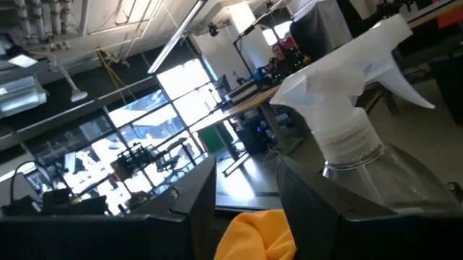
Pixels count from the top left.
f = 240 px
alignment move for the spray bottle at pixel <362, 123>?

right by 66mm, up by 12mm

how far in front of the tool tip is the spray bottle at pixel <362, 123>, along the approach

32mm

